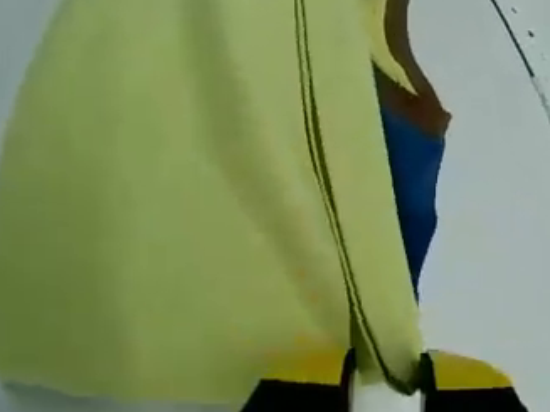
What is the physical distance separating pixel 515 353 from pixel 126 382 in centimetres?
18.0

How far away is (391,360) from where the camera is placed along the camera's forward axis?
0.11m

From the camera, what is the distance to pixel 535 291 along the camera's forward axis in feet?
0.52

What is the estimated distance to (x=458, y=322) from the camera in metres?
0.14

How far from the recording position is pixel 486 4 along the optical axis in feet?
0.85

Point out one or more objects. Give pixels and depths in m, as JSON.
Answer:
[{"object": "blue-orange template", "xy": [404, 158], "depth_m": 0.159}]

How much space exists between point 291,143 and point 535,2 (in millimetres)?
438

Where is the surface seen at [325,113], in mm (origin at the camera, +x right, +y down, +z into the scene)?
(21, -39, 146)

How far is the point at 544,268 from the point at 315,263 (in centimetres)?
15.3

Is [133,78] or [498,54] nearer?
[133,78]

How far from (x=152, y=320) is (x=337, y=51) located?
139 millimetres

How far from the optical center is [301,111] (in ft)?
0.48

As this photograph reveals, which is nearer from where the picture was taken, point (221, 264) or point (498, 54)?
point (221, 264)

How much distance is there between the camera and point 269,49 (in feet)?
0.51

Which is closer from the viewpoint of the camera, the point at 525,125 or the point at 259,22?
the point at 259,22

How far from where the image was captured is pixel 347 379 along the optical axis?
0.09 metres

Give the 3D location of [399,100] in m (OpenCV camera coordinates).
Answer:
(0.063, -0.056, 0.171)

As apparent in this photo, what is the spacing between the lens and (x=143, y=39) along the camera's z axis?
143mm
